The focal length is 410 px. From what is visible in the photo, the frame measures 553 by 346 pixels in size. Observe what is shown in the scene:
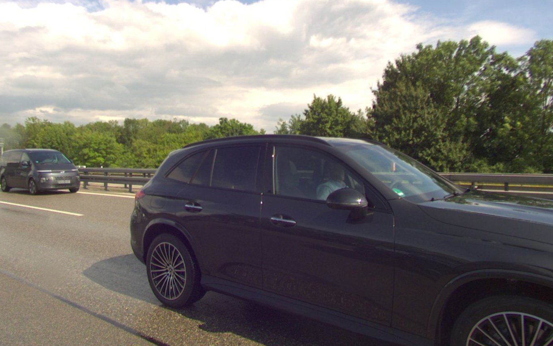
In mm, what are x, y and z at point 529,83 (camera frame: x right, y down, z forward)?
(20248, -7084, 35423)

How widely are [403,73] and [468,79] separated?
222 inches

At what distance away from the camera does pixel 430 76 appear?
35.4 meters

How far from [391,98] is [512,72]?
871 centimetres

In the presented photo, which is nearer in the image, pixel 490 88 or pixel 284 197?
pixel 284 197

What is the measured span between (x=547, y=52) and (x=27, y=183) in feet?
116

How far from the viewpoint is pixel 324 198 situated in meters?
4.51

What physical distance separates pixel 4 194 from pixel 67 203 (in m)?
6.54

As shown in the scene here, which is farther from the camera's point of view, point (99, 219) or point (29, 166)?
point (29, 166)

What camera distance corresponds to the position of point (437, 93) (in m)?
37.4

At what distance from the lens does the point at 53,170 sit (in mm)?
16446

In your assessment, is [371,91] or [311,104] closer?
[371,91]

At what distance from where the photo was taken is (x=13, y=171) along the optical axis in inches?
676

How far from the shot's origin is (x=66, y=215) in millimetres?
10262

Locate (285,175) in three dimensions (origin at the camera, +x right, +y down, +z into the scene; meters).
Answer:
(0.08, 0.02, 4.47)

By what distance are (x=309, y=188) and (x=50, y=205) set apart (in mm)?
11281

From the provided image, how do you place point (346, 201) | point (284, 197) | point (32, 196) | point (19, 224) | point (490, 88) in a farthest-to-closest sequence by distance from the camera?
point (490, 88)
point (32, 196)
point (19, 224)
point (346, 201)
point (284, 197)

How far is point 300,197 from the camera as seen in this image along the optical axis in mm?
4204

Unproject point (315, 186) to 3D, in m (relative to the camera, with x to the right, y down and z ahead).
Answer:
(0.40, 0.13, 4.45)

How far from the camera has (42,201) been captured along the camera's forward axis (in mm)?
14142

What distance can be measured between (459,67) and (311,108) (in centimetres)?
1318

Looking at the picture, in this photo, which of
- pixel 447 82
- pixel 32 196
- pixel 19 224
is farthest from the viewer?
pixel 447 82

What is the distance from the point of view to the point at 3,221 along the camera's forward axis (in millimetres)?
9116
